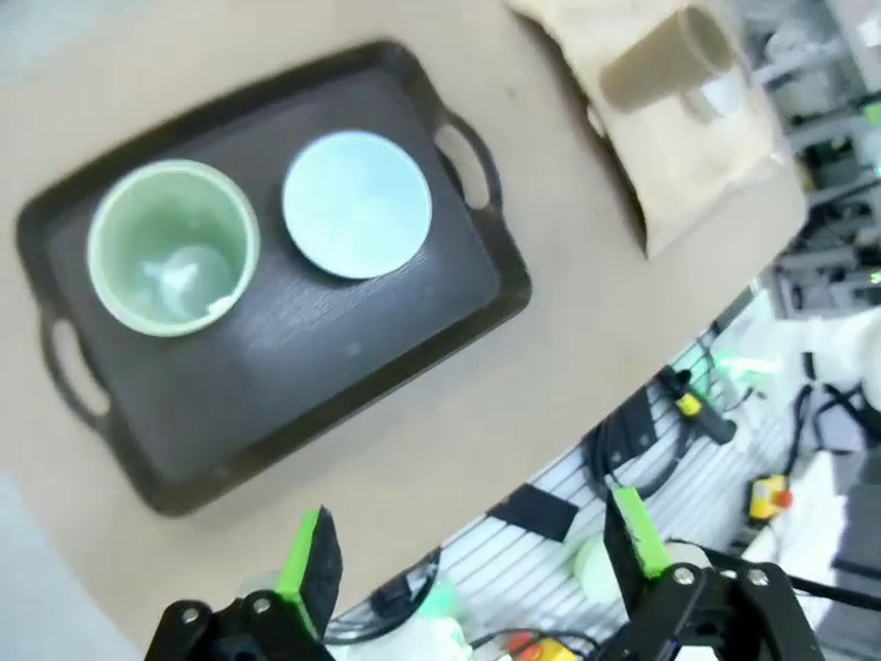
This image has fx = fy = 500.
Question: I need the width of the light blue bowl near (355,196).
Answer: 0.116 m

